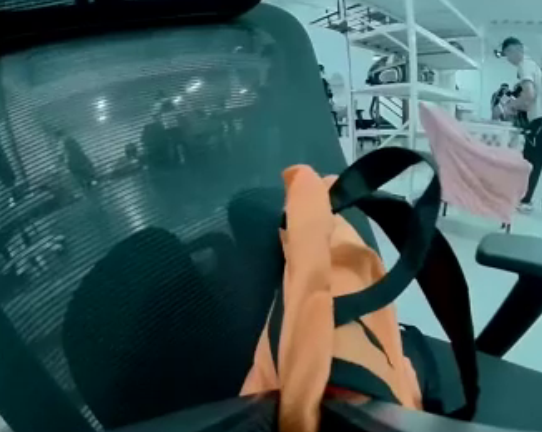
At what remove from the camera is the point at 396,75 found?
5.520ft

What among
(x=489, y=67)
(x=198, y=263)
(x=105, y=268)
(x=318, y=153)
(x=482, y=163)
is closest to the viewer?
(x=105, y=268)

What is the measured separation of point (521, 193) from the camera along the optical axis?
1.045 meters

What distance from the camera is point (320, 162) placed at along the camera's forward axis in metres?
0.328

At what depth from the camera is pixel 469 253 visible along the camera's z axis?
1.319 meters

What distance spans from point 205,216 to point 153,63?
0.165 metres

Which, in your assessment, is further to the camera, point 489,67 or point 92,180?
point 489,67

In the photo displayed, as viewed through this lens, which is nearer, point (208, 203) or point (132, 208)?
point (132, 208)

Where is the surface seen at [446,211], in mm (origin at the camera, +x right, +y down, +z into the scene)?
(1478, -92, 1878)

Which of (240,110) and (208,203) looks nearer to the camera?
(208,203)

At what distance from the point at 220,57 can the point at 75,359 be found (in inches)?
12.86

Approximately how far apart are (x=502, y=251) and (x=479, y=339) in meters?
0.172

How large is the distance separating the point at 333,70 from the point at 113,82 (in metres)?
6.228

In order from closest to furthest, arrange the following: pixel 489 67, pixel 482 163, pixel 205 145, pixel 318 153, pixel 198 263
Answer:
pixel 198 263
pixel 205 145
pixel 318 153
pixel 482 163
pixel 489 67

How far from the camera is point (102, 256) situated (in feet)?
0.587

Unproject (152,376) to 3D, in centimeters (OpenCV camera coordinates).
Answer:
(-10.2, 12.7, 17.2)

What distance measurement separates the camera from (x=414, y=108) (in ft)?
5.204

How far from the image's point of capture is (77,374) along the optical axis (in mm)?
144

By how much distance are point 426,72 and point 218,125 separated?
8.149 feet

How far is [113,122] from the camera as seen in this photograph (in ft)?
0.677

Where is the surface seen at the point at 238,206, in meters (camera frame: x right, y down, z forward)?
(-0.032, -0.009, 0.253)

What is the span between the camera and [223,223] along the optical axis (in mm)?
240

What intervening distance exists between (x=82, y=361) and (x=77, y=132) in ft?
0.598
